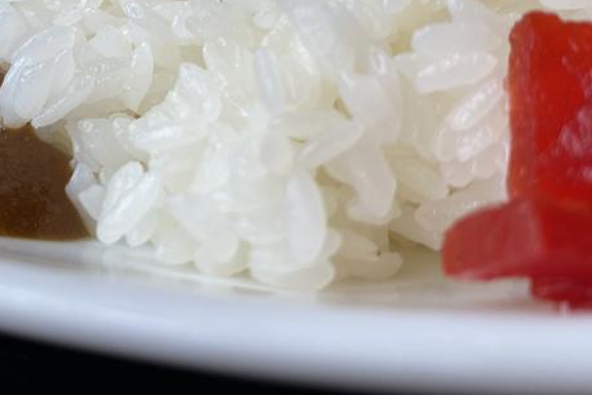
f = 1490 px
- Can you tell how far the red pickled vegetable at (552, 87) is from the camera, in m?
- 0.165 metres.
